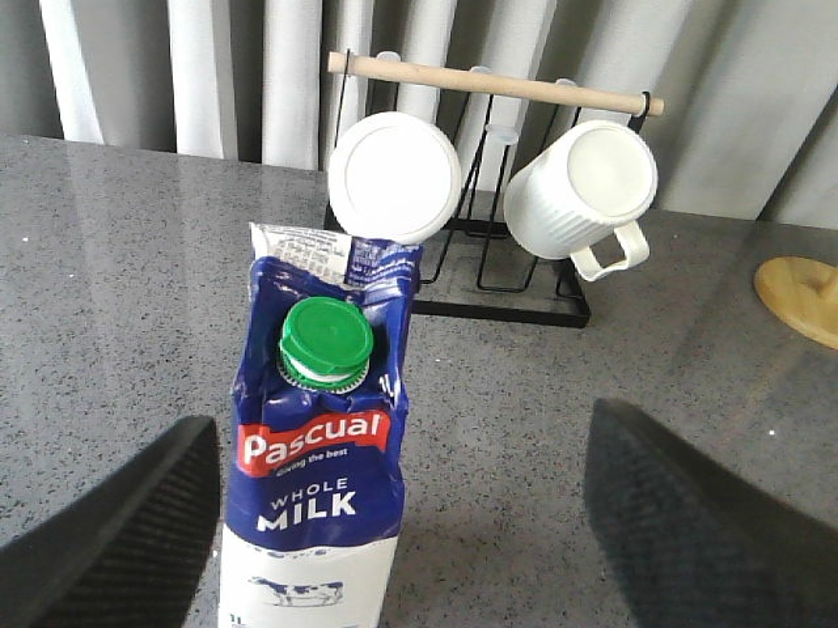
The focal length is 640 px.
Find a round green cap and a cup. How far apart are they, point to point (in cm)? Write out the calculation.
Round green cap: at (327, 334), depth ≈ 21.1 cm
Cup: at (585, 190), depth ≈ 43.0 cm
Gap in the image plane ≈ 16.2 cm
Depth gap = 43.0 - 21.1 = 21.9 cm
Total distance = sqrt(gap in the image plane^2 + depth gap^2) = sqrt(16.2^2 + 21.9^2) = 27.2 cm
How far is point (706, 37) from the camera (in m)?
0.63
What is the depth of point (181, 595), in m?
0.09
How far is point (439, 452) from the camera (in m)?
0.42
